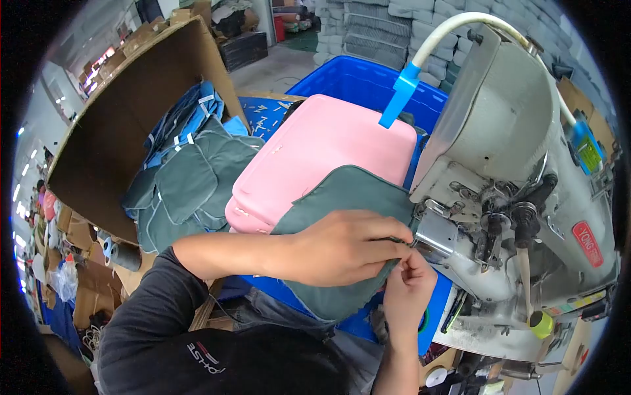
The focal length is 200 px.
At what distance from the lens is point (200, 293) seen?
0.268 meters

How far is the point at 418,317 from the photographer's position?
0.213 m

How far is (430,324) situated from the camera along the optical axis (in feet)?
1.055

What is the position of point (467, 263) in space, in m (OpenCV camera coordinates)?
(0.220, 0.087, 0.238)

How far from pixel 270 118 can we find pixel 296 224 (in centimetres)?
47.9

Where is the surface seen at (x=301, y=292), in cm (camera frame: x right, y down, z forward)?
(-2.7, 12.4, 27.1)

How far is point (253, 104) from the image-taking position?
0.679 meters

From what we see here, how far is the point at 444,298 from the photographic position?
1.107 ft

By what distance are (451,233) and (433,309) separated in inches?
7.86

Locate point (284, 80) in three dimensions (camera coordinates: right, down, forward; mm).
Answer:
(-393, -1352, 1861)

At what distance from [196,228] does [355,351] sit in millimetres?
507

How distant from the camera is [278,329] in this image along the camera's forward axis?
1.335 feet

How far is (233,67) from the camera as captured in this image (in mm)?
1916

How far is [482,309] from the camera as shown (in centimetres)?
25.2

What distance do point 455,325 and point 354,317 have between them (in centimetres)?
25.2

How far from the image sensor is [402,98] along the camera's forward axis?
0.131 m
